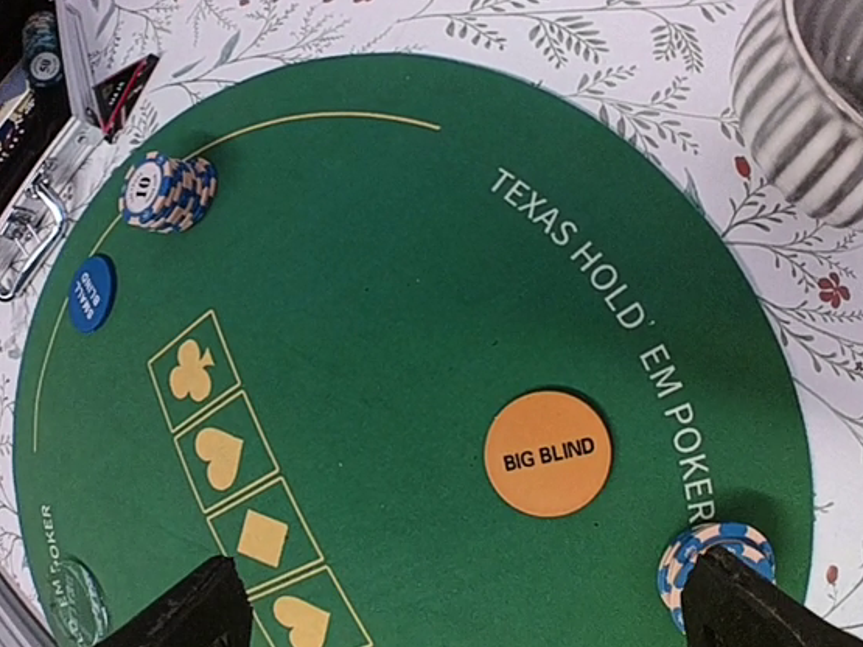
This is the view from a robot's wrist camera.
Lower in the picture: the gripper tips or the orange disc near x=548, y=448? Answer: The gripper tips.
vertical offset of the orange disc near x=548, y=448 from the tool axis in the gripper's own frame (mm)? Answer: 41 millimetres down.
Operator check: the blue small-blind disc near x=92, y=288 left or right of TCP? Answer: Left.
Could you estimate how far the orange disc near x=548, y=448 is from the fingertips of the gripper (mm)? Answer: Approx. 107 millimetres.
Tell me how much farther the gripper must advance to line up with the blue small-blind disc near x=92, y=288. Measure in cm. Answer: Approx. 19.3 centimetres.
